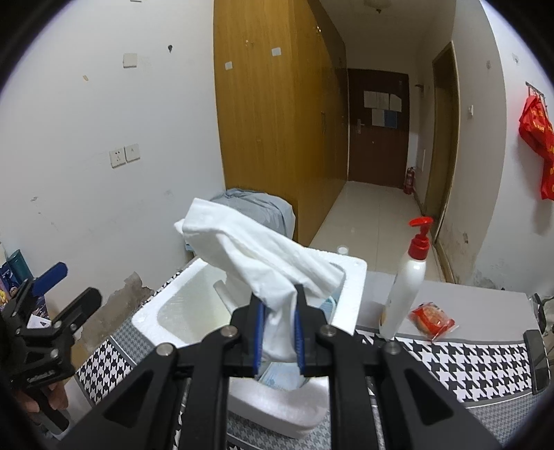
Prompt: Verify: the spot at (339, 194) has smaller depth from the camera than the spot at (316, 225). (Y/N)
Response: N

Prompt: How far away from the viewer does the spot at (254, 91) sit in inches?
Response: Roughly 44.0 inches.

Prompt: What distance separates the spot at (413, 319) from the camera in inches?
Response: Its depth is about 11.8 inches.

Prompt: Judging from the image, how far is the spot at (175, 196) from the spot at (381, 229) in inches?
Response: Somewhere around 76.0 inches.

Prompt: closer to camera: the spot at (175, 196) or the spot at (381, 229)?
Response: The spot at (175, 196) is closest.

Prompt: What is the distance between the camera and the spot at (331, 279) in inches?
Response: Maybe 5.1 inches.

Prompt: What distance is there between the spot at (413, 319) and the spot at (316, 225) in inches?
Response: About 67.3 inches.

